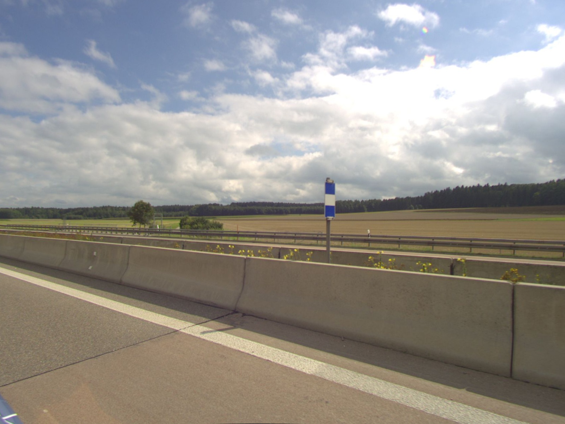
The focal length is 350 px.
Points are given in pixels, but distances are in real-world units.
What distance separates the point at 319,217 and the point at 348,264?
1.83 metres

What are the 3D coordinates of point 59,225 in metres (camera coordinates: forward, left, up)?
(57.10, 37.51, -2.25)

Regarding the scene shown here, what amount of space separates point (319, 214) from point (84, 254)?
666 centimetres

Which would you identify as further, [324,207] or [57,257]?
[57,257]

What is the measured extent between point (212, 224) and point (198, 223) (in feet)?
20.4

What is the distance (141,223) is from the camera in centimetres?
7668

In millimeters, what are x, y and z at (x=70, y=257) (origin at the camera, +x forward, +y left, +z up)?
(9365, 5819, -1199)

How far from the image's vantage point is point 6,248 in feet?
42.1

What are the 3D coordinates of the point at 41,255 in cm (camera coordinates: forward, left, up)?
(1069, 761, -134)

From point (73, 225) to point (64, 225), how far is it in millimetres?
3857

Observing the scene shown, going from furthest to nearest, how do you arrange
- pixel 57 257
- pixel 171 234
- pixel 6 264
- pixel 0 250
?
pixel 171 234, pixel 0 250, pixel 6 264, pixel 57 257

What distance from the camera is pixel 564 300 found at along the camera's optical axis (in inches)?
128

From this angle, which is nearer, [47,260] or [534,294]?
[534,294]

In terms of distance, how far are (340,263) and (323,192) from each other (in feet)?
6.67

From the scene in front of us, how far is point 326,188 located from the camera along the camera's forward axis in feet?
18.1

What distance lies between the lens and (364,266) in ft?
22.1

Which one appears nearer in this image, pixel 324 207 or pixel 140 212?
pixel 324 207

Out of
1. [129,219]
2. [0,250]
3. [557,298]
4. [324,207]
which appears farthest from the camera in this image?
[129,219]

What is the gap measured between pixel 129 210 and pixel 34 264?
71694mm

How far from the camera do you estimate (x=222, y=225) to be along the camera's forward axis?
229ft

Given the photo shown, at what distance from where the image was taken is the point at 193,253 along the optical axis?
29.5ft

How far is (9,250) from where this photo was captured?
1260cm

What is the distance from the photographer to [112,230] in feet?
144
